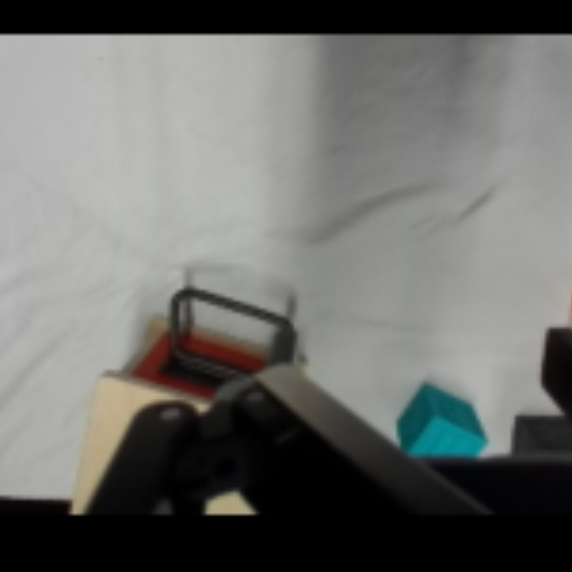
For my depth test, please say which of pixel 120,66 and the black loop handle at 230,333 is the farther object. the black loop handle at 230,333
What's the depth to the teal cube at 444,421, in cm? 40.1 cm
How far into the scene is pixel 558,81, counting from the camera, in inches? 13.5 in
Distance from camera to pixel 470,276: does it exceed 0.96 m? nope
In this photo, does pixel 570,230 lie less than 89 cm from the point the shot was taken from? yep
